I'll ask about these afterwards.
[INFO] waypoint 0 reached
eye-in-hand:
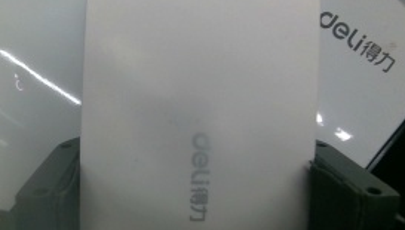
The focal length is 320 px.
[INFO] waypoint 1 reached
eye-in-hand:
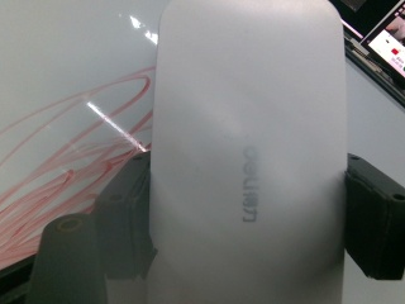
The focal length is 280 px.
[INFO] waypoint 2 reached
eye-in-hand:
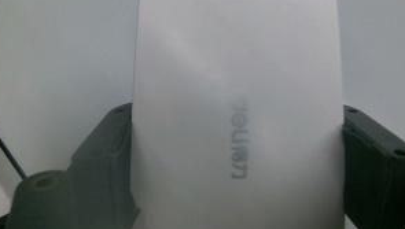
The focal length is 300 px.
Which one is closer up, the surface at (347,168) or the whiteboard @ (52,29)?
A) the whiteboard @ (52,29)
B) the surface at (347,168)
B
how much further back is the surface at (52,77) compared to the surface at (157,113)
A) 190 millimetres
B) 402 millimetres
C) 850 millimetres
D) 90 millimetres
D
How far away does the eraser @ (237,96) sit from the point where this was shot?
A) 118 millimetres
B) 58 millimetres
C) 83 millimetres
C
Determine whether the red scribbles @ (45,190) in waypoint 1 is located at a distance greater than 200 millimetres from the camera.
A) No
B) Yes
A
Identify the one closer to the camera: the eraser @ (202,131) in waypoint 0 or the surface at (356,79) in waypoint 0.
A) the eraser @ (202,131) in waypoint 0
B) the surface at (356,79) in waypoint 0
A
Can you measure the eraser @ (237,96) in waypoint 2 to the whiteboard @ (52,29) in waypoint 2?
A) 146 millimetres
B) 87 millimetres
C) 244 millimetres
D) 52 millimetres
A
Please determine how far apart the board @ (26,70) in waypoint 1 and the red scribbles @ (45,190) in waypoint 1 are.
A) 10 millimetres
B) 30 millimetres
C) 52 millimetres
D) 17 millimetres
C
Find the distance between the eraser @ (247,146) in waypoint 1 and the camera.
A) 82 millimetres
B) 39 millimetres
A
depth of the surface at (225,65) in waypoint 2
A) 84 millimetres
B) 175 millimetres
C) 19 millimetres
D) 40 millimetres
A
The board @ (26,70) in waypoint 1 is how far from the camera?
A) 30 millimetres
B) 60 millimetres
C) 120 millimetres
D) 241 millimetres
C
